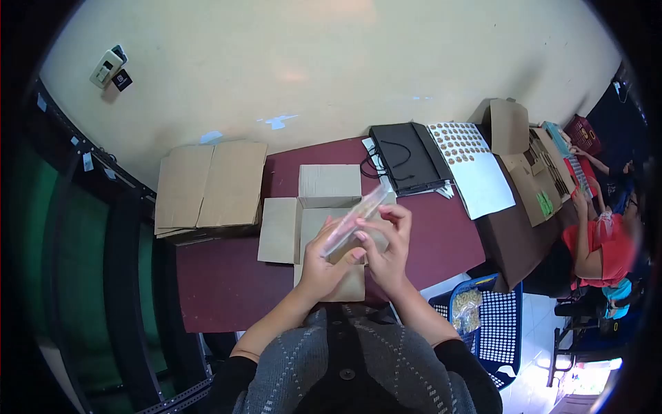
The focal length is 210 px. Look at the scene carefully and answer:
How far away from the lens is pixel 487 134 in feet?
2.83

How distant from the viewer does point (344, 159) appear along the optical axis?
80.0cm

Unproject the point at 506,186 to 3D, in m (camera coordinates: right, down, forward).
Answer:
(0.802, -0.111, 0.744)

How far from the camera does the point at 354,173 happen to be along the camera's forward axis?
0.65 meters

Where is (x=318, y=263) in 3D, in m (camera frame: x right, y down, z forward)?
(-0.023, 0.075, 0.290)

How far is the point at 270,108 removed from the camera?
25.56 inches

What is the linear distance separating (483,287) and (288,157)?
1.09 metres

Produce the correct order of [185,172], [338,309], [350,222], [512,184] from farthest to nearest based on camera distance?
[512,184]
[185,172]
[338,309]
[350,222]

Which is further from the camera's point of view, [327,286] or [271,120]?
[271,120]

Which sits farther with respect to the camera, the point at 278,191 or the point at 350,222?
the point at 278,191

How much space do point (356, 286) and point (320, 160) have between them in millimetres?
485

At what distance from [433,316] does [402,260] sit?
149 mm

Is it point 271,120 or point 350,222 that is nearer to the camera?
point 350,222

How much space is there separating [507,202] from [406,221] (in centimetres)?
78.8

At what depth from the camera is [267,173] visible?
0.81 metres

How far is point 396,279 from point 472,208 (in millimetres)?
619

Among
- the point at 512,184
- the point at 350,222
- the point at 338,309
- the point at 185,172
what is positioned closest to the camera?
the point at 350,222

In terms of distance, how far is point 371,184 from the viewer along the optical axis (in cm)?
78.5

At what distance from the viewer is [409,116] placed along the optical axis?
81.7 cm

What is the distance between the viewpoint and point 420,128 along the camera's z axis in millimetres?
832

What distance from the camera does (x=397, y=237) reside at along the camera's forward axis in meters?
0.28

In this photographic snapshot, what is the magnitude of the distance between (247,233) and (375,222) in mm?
513

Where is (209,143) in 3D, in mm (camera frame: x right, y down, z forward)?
(-442, -236, 626)
